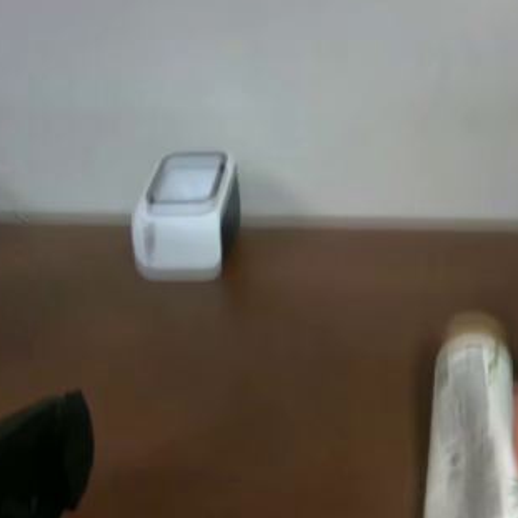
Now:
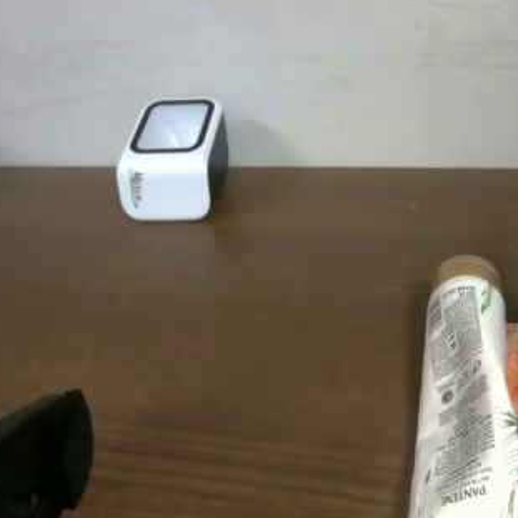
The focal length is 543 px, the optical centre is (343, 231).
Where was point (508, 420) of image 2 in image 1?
[516, 486]
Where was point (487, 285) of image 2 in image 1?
[494, 344]
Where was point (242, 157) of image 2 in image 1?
[254, 208]
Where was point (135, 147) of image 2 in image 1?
[150, 197]
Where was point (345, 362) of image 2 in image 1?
[353, 420]
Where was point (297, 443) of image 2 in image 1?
[304, 504]
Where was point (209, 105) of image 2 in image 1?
[222, 158]
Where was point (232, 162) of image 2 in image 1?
[244, 214]
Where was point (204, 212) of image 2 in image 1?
[216, 268]
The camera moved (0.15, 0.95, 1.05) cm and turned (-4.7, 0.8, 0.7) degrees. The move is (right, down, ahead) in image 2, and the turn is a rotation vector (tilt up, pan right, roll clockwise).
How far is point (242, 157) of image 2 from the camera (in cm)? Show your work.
Same point in image 1: (254, 208)
Lens distortion: small
Corrected for the turn = (254, 208) rotated by (4.7, -0.8, -0.7) degrees = (245, 164)
Shift in y = 164 − 157 = 7 px, too small to triangulate
Depth ≈ 64.8 cm
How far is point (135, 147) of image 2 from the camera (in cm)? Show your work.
Same point in image 1: (150, 197)
Lens distortion: small
Corrected for the turn = (150, 197) rotated by (4.7, -0.8, -0.7) degrees = (139, 154)
Shift in y = 154 − 147 = 7 px, too small to triangulate
Depth ≈ 53.2 cm
